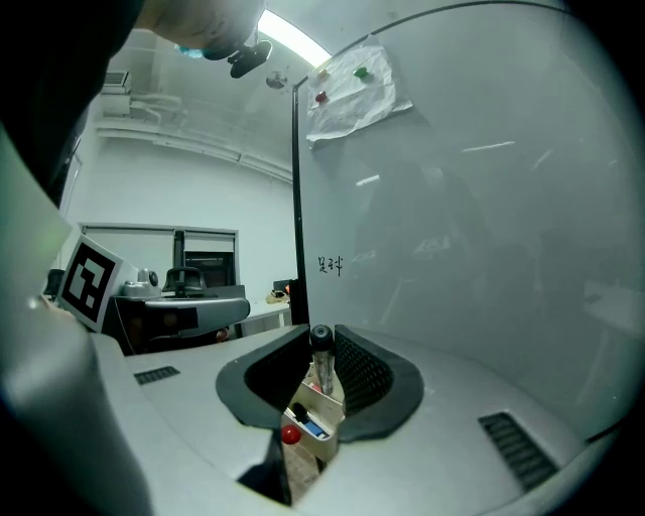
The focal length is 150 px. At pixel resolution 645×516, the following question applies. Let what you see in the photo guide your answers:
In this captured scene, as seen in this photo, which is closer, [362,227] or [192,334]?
[192,334]

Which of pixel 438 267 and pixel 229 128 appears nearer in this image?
pixel 438 267

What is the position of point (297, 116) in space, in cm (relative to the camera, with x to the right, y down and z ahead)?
(-6.3, -34.8, 30.4)

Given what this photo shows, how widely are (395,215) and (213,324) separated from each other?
0.229 m

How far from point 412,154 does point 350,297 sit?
0.694ft

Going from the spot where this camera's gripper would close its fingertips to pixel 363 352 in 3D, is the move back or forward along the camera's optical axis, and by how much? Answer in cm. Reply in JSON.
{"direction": "back", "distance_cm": 3.3}

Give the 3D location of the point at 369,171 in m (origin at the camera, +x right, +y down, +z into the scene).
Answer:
(0.065, -0.116, 0.195)

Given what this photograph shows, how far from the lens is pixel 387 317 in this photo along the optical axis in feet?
0.592

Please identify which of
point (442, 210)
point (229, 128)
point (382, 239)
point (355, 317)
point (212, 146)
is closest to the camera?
point (442, 210)

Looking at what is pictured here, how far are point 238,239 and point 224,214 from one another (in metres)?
0.422

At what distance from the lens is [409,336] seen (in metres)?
0.161

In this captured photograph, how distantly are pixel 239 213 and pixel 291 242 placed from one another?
38.90 inches

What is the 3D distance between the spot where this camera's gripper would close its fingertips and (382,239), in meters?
0.136

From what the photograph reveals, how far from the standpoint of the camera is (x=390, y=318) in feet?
0.583

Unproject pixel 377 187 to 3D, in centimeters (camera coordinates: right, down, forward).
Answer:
(7.3, -8.9, 18.9)

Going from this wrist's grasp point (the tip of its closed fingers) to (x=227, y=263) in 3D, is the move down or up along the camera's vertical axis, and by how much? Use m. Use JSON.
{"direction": "down", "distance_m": 0.083}

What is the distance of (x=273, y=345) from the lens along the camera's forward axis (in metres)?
0.073

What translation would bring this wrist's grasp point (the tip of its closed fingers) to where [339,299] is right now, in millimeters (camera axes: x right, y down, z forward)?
(32, 17, 123)

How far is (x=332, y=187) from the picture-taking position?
23.7 centimetres

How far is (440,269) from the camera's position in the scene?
0.143 metres

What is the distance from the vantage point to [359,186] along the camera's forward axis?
0.206m

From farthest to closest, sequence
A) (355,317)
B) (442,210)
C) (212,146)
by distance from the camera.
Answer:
1. (212,146)
2. (355,317)
3. (442,210)

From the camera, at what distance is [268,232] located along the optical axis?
2.380 m

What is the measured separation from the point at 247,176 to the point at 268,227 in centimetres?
90.8

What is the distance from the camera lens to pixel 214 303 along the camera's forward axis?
122mm

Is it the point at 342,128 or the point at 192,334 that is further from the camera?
the point at 342,128

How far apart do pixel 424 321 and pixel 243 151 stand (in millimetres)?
2621
